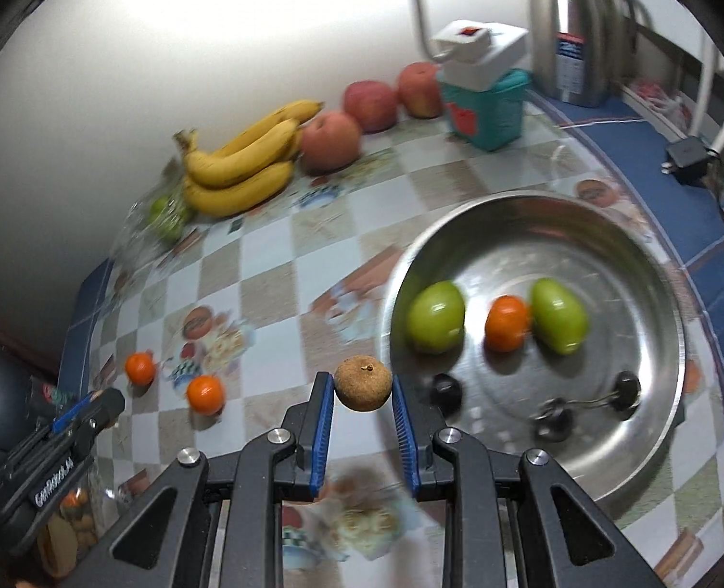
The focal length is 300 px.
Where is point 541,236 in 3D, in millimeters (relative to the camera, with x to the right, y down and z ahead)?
(148, -49, 209)

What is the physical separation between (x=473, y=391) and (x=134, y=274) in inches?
20.79

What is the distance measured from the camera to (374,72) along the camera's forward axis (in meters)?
0.344

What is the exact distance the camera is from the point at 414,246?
0.687ft

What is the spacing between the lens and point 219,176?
317 millimetres

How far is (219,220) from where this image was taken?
14.51 inches

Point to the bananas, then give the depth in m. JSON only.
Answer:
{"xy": [246, 167], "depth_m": 0.312}

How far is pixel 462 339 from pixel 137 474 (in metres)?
0.387

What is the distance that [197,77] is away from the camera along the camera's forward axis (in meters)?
0.298

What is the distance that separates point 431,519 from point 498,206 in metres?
0.234

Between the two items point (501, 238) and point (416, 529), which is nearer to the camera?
point (416, 529)

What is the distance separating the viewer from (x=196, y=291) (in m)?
0.314

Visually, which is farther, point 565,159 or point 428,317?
point 565,159

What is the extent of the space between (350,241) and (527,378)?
0.190 metres

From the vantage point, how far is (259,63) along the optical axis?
306 millimetres

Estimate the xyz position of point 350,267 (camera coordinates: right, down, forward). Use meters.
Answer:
(-0.010, -0.024, 0.258)

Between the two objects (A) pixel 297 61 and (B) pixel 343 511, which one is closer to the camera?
(B) pixel 343 511

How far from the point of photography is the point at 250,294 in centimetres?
28.2
